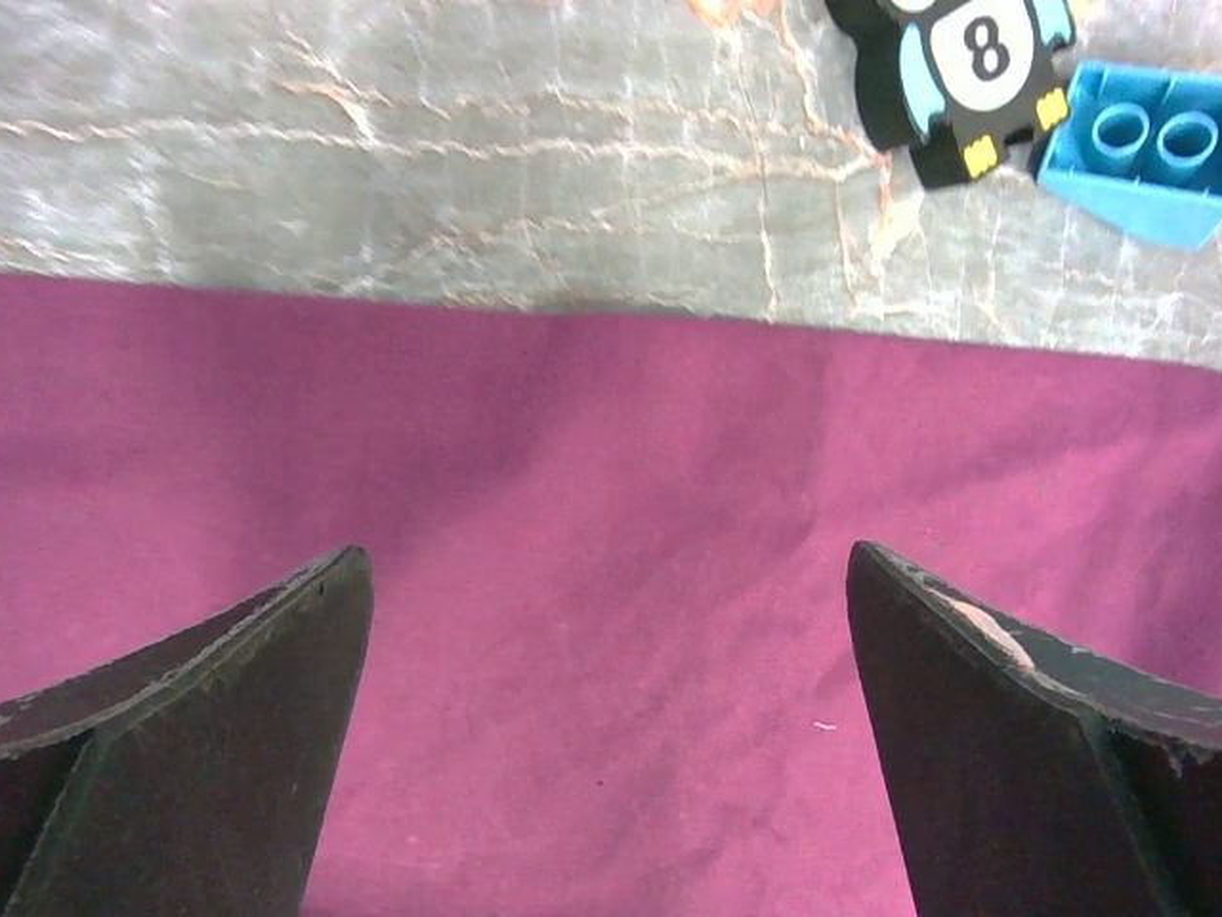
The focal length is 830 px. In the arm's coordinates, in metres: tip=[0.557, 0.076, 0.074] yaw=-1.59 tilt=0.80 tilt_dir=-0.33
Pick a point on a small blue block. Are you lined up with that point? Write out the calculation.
Small blue block: at (1152, 151)
Going straight down, the gripper lands at: (539, 510)
Error right in the picture ≈ 0.163 m
Error up in the picture ≈ 0.091 m
Picture right, in the arm's axes = (cos(yaw), sin(yaw)) = (cos(-1.59), sin(-1.59)) = (-0.019, -1.000)
Picture up, in the arm's axes = (-sin(yaw), cos(yaw)) = (1.000, -0.019)
Move = error right × picture right + error up × picture up = 0.163 × (-0.019, -1.000) + 0.091 × (1.000, -0.019) = (0.088, -0.165) m
Goal = tip + move = (0.557, 0.076) + (0.088, -0.165) = (0.645, -0.089) m
Distance to move = √(0.088² + (-0.165)²) = 0.187 m
Lined up (within 0.02 m)? 0.187 ≥ 0.02, so no
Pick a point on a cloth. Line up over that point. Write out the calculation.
Cloth: at (88, 449)
Going straight down, the gripper lands at: (539, 510)
Error right in the picture ≈ -0.094 m
Error up in the picture ≈ 0.019 m
Picture right, in the arm's axes = (cos(yaw), sin(yaw)) = (cos(-1.59), sin(-1.59)) = (-0.019, -1.000)
Picture up, in the arm's axes = (-sin(yaw), cos(yaw)) = (1.000, -0.019)
Move = error right × picture right + error up × picture up = -0.094 × (-0.019, -1.000) + 0.019 × (1.000, -0.019) = (0.021, 0.094) m
Goal = tip + move = (0.557, 0.076) + (0.021, 0.094) = (0.578, 0.170) m
Distance to move = √(0.021² + 0.094²) = 0.096 m
Lined up already (within 0.02 m)? 0.096 ≥ 0.02, so no
